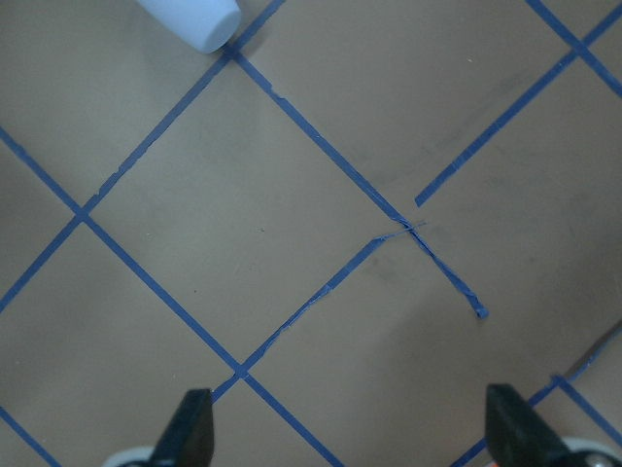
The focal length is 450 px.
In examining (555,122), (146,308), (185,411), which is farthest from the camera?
(146,308)

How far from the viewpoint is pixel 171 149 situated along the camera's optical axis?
1.559 feet

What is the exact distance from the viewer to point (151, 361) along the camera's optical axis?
0.502 metres

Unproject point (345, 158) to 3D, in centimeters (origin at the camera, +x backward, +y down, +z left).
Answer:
(-46.2, -7.9, -3.4)

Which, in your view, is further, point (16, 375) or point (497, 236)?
point (16, 375)

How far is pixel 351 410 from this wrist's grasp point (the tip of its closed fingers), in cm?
35.6

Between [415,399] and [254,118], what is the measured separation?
0.342m

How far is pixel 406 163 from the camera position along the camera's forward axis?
458mm

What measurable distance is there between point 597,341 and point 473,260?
152 millimetres

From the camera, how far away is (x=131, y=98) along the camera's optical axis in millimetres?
473

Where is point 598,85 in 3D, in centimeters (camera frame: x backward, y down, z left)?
(-43.5, -14.5, -27.7)

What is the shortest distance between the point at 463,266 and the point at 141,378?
0.372m

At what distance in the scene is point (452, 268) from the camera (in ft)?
1.526

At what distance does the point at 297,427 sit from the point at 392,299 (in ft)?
0.582

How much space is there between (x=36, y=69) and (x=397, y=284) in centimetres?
44.5

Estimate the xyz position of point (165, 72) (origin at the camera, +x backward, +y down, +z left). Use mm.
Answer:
(-467, -168, 152)

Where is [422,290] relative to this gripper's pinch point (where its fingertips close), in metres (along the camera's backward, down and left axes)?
(-0.310, 0.000, -0.102)

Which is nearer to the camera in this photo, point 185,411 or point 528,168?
point 185,411

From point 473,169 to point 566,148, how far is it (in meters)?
0.091

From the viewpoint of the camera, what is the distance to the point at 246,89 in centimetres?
46.3

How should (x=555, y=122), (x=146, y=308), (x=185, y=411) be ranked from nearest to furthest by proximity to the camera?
(x=185, y=411)
(x=555, y=122)
(x=146, y=308)

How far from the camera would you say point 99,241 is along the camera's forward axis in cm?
49.3

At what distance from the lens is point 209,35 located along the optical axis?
1.342ft

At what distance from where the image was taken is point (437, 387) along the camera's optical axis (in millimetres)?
480

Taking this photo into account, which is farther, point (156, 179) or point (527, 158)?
point (156, 179)

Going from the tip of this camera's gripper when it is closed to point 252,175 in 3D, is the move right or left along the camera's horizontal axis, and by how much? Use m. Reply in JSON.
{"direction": "left", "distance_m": 0.075}

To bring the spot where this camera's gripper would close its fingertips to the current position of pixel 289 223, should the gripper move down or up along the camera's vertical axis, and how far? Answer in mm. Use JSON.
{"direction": "up", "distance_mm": 70}
